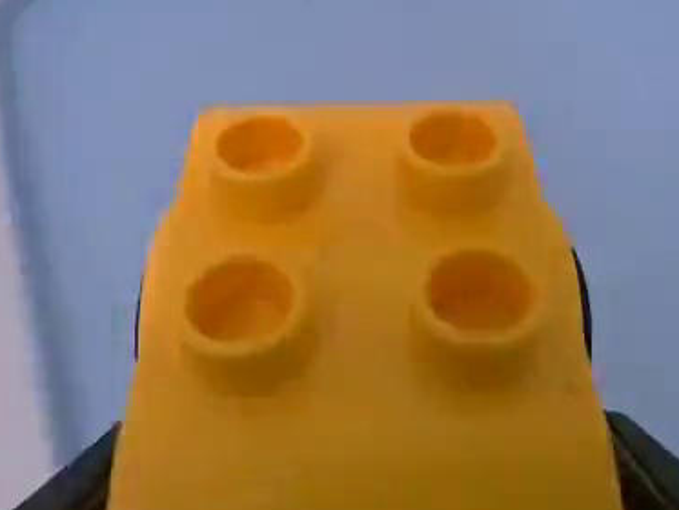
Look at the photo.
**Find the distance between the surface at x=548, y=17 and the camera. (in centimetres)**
25.5 centimetres.

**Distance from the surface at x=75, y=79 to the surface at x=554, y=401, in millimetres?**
236 millimetres.

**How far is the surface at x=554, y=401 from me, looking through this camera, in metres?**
0.061 metres.

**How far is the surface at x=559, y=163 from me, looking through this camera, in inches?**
9.4 inches.

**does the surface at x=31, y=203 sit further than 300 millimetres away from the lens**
No.

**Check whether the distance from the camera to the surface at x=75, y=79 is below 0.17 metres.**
No.

